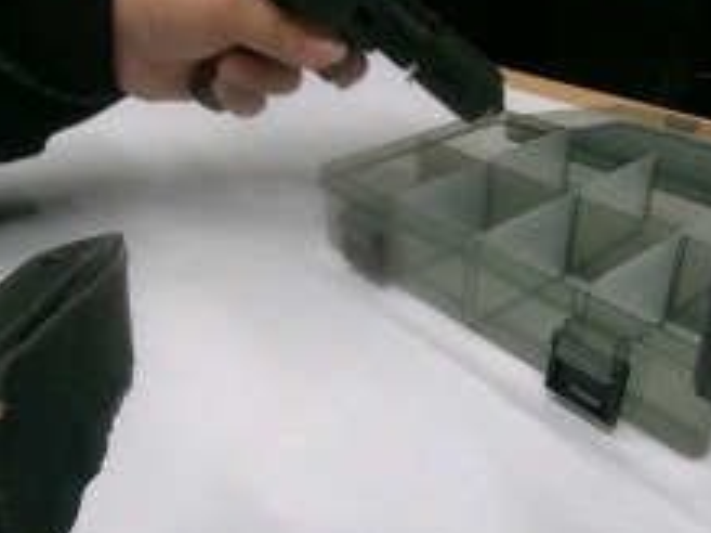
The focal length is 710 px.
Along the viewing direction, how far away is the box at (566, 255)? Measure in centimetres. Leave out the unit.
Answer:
31.3
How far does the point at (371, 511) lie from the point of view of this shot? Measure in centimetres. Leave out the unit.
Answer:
21.9
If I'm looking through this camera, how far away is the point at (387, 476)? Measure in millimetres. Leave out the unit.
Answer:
231
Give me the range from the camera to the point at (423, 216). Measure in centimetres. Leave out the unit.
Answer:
28.3
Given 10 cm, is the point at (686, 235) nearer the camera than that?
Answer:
No
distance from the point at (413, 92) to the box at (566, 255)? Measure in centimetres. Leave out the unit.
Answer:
29.3
